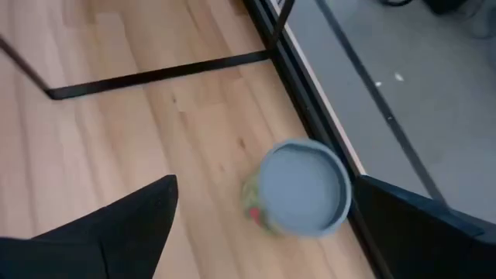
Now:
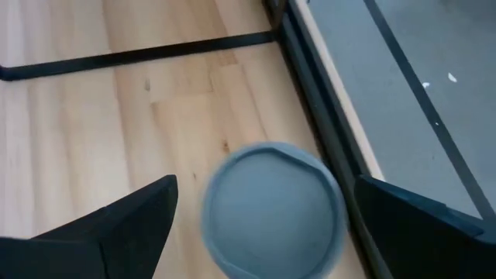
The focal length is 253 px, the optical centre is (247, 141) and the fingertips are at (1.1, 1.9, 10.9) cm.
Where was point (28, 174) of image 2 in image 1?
[87, 175]
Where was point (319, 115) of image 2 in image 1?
[311, 115]
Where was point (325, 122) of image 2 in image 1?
[315, 121]
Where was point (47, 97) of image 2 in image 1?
[91, 112]
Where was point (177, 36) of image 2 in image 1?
[191, 56]
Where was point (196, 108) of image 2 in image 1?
[215, 115]
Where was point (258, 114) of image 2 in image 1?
[264, 117]
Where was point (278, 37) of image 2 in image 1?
[271, 55]
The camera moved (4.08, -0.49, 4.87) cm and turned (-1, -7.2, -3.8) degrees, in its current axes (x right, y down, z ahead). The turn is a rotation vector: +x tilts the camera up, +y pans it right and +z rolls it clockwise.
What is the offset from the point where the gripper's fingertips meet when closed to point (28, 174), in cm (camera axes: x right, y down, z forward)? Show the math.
In image 1: (87, 175)
Lens distortion: small
Corrected for the turn = (87, 175) rotated by (1, 7.2, 3.8) degrees = (127, 159)
Disparity in x = 127 − 28 = 99 px
Pixels from centre = 127 − 247 = -120 px
Depth = (focal length × move right − pixels from centre × move ahead) ÷ disparity = (253 × 4.08 − (-120) × 4.87) ÷ 99 = (1032.24 − (-584.4)) ÷ 99 = 1616.64 ÷ 99 = 16.3 cm
Right of the camera ≈ -14.3 cm
Down from the camera ≈ 2.2 cm
Offset = (right, down, depth) − fingertips = (-14.3, 2.2, 16.3) − (1.1, 1.9, 10.9) = (-15.4, 0.3, 5.4) cm
Between the fingers? no
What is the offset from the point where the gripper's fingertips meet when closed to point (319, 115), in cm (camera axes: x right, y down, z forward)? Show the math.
In image 1: (311, 115)
Lens distortion: small
Corrected for the turn = (311, 115) rotated by (1, 7.2, 3.8) degrees = (348, 115)
Disparity in x = 348 − 319 = 29 px
Pixels from centre = 348 − 247 = 101 px
Depth = (focal length × move right − pixels from centre × move ahead) ÷ disparity = (253 × 4.08 − 101 × 4.87) ÷ 29 = (1032.24 − 491.87) ÷ 29 = 540.37 ÷ 29 = 18.6 cm
Right of the camera = (x − centre x) × depth ÷ focal length = (319 − 247) × 18.6 ÷ 253 = 5.3 cm
Down from the camera = (y − centre y) × depth ÷ focal length = (115 − 141) × 18.6 ÷ 253 = -1.9 cm
Offset = (right, down, depth) − fingertips = (5.3, -1.9, 18.6) − (1.1, 1.9, 10.9) = (4.2, -3.8, 7.7) cm
Between the fingers? no
